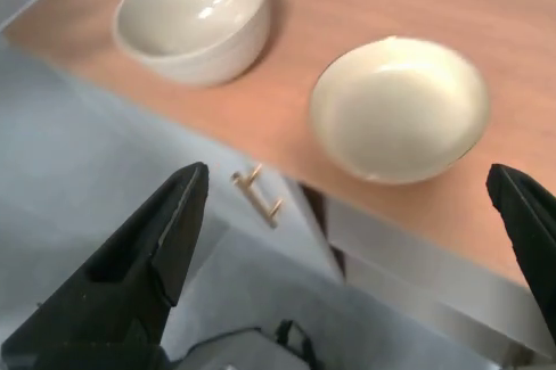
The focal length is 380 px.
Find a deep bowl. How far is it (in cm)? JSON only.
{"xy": [194, 25], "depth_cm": 38.8}
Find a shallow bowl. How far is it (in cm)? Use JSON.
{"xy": [399, 107], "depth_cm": 29.9}
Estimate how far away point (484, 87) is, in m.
0.293
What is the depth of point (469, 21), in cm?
33.9
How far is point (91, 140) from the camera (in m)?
0.670
